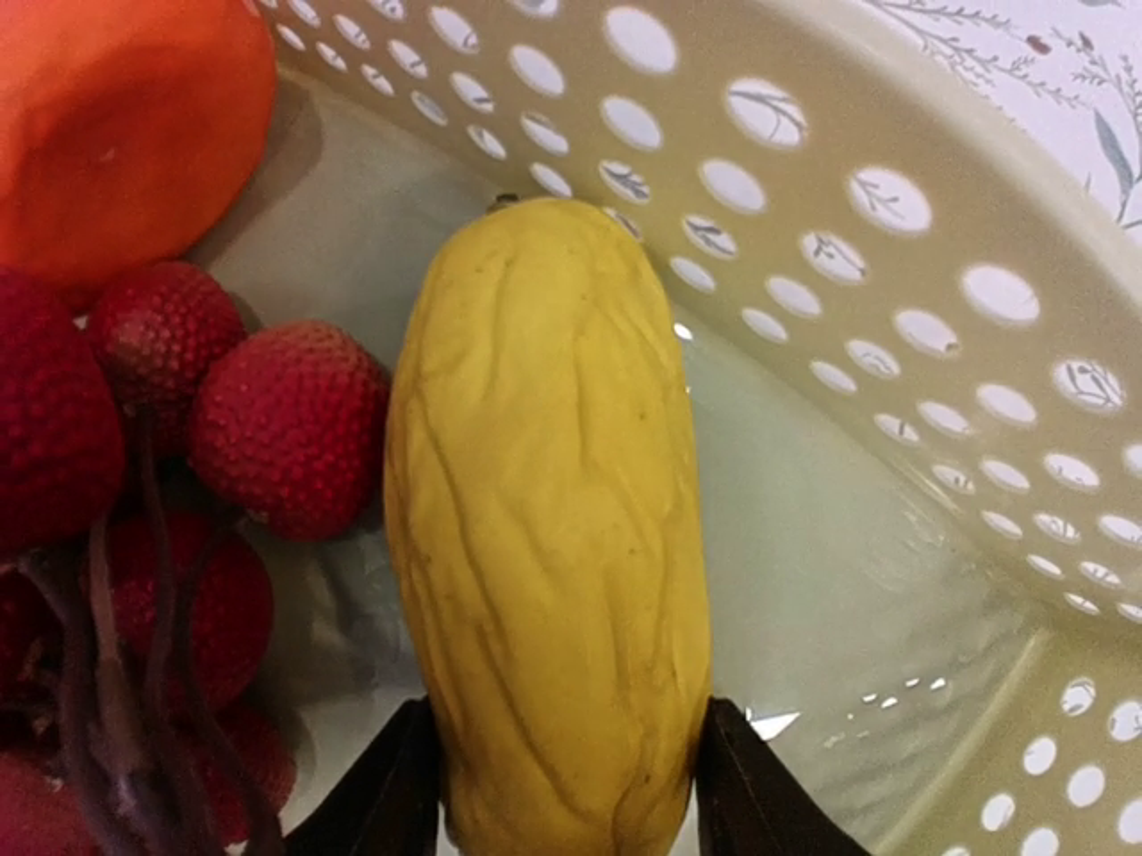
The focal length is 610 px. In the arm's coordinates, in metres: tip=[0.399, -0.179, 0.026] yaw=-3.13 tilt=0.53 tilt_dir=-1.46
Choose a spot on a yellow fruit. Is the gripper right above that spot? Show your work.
Yellow fruit: at (541, 471)
Where the gripper would land: (567, 727)
Offset right in the image ≈ -0.001 m
Offset up in the image ≈ 0.044 m
Image right, in the arm's axes = (cos(yaw), sin(yaw)) = (cos(-3.13), sin(-3.13)) = (-1.000, -0.012)
Image up, in the arm's axes = (-sin(yaw), cos(yaw)) = (0.012, -1.000)
Move = offset right × image right + offset up × image up = -0.001 × (-1.000, -0.012) + 0.044 × (0.012, -1.000) = (0.002, -0.044) m
Target = tip + move = (0.399, -0.179) + (0.002, -0.044) = (0.401, -0.223) m
Length of the move = √(0.002² + (-0.044)²) = 0.044 m
Lined up (within 0.02 m)? 0.044 ≥ 0.02, so no
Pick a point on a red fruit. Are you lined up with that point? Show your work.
Red fruit: at (288, 419)
Where the gripper would land: (567, 727)
Offset right in the image ≈ -0.042 m
Offset up in the image ≈ 0.051 m
Image right, in the arm's axes = (cos(yaw), sin(yaw)) = (cos(-3.13), sin(-3.13)) = (-1.000, -0.012)
Image up, in the arm's axes = (-sin(yaw), cos(yaw)) = (0.012, -1.000)
Move = offset right × image right + offset up × image up = -0.042 × (-1.000, -0.012) + 0.051 × (0.012, -1.000) = (0.043, -0.050) m
Target = tip + move = (0.399, -0.179) + (0.043, -0.050) = (0.442, -0.229) m
Length of the move = √(0.043² + (-0.050)²) = 0.066 m
Lined up (within 0.02 m)? 0.066 ≥ 0.02, so no
